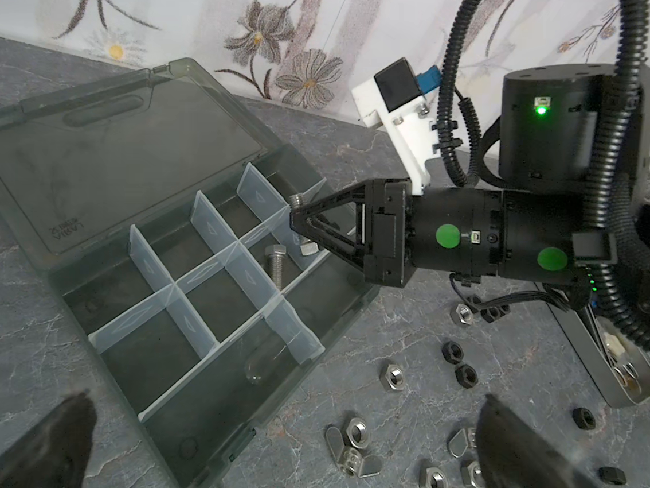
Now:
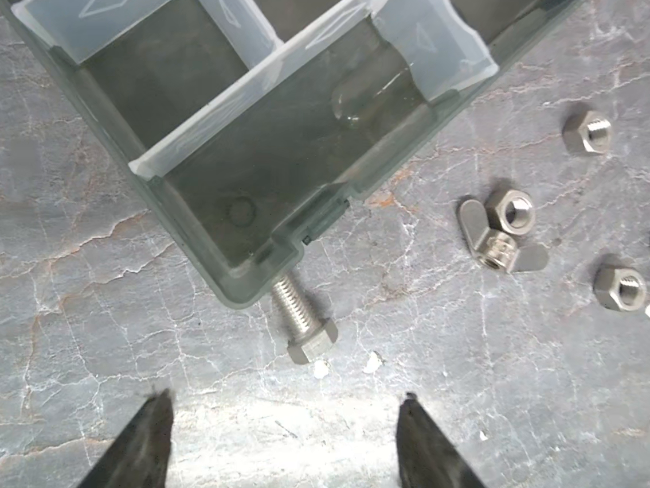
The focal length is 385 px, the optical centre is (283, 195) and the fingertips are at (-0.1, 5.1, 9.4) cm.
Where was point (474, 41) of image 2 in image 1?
[311, 335]
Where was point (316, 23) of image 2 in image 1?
[236, 331]
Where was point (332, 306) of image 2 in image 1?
out of view
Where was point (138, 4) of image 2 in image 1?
[138, 321]
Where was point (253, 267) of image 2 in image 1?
out of view
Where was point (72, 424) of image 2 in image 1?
out of view
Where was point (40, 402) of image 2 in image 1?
out of view
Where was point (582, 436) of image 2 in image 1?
out of view
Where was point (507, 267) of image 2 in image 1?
[358, 473]
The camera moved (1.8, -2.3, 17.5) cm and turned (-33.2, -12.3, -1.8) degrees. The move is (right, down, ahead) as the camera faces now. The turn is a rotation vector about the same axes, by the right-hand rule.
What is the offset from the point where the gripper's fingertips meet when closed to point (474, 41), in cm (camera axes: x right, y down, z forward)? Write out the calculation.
Same point in image 1: (311, 335)
Lens distortion: small
With the camera's turn undone = (311, 335) rotated by (33.2, 12.3, 1.8) degrees = (396, 107)
Disparity in x = 396 - 474 = -78 px
Pixels from centre = 396 - 283 = 113 px
Depth = (focal length × move right - pixels from centre × move ahead) / disparity = (385 × 1.8 - 113 × 17.5) / (-78) = (693 - 1977.5) / (-78) = -1284.5 / (-78) = 16.5 cm
Right of the camera ≈ 8.2 cm
Down from the camera ≈ -6.1 cm
From the fingertips = (right, down, depth) - fingertips = (8.2, -6.1, 16.5) - (-0.1, 5.1, 9.4) = (8.3, -11.2, 7.1) cm
Would the fingertips close on that exact spot? no
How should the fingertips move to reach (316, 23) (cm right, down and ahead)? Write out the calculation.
Same point in image 1: (236, 331)
Lens distortion: small, but non-square pixels can throw off triangulation
Depth ≈ 15.3 cm
Right of the camera ≈ 1.3 cm
Down from the camera ≈ -6.4 cm
From the fingertips = (right, down, depth) - fingertips = (1.3, -6.4, 15.3) - (-0.1, 5.1, 9.4) = (1.4, -11.5, 5.9) cm
Would the fingertips close on that exact spot? no
